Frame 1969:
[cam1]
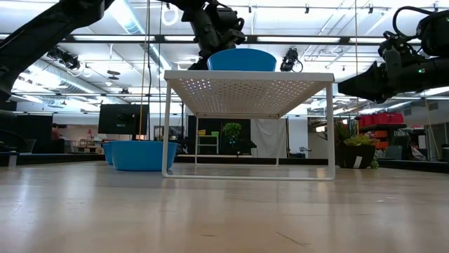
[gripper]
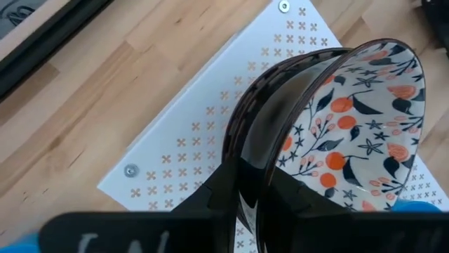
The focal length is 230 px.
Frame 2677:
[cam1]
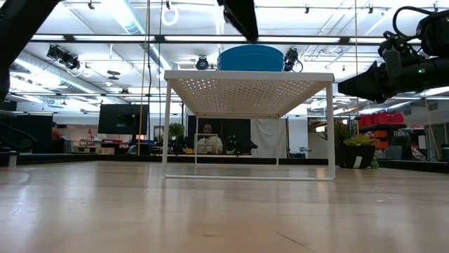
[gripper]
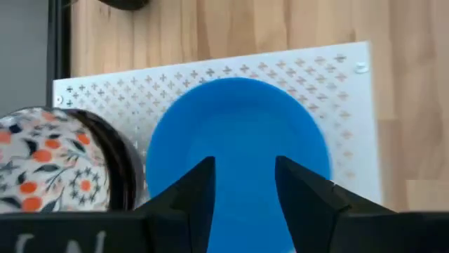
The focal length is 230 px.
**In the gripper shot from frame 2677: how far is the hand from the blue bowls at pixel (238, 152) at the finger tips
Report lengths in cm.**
The blue bowls at pixel (238, 152) is 6.7cm away.

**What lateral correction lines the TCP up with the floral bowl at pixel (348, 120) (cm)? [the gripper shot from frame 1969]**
About 7.3cm to the right, I think.

